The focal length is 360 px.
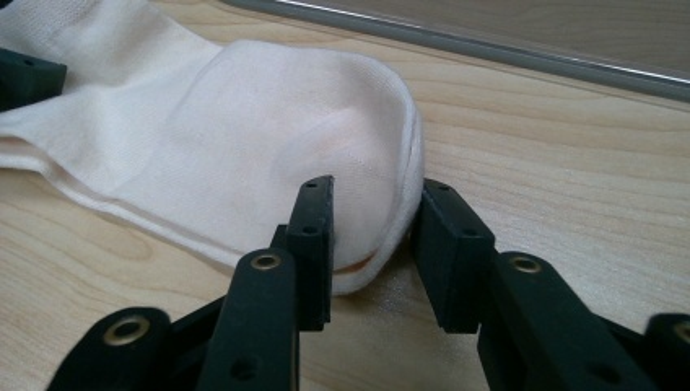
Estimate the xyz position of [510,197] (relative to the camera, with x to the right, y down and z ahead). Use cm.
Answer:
(5.4, 0.1, 11.5)

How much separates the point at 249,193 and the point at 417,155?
2.04 inches

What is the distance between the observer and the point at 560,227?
10.9 centimetres

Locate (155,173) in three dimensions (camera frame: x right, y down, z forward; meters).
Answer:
(-0.058, -0.007, 0.108)

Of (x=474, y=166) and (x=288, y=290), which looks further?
(x=474, y=166)

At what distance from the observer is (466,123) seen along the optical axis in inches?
5.14

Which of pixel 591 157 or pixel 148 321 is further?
pixel 591 157

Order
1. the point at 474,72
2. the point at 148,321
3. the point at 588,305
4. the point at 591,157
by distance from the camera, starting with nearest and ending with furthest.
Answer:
1. the point at 148,321
2. the point at 588,305
3. the point at 591,157
4. the point at 474,72

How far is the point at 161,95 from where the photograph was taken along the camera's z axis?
0.512 ft

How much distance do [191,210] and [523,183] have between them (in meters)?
0.10

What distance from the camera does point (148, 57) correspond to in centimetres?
16.5

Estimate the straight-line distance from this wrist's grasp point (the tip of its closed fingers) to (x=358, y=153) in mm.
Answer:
20

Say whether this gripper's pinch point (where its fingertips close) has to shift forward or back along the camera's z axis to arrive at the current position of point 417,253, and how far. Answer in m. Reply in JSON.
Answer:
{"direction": "back", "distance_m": 0.021}

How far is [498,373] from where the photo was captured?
66 mm

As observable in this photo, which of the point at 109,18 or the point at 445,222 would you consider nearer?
the point at 445,222

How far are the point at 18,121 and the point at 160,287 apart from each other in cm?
6.7

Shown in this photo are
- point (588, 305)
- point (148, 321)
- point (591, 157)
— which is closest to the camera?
point (148, 321)

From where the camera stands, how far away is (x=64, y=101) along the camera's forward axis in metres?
0.12

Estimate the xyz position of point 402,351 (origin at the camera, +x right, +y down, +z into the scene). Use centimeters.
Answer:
(1.6, 4.2, 9.5)

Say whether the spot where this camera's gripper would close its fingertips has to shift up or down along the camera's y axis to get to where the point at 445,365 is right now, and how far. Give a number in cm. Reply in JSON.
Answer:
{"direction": "down", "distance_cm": 3.9}

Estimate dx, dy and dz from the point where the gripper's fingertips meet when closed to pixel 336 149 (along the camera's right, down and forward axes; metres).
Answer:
(-0.012, -0.022, 0.003)

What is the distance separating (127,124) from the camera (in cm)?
14.1

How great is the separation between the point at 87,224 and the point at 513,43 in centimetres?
17.7

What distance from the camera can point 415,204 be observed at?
92mm

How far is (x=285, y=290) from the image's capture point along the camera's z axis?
61mm

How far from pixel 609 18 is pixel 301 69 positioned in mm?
136

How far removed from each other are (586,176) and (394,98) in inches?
2.80
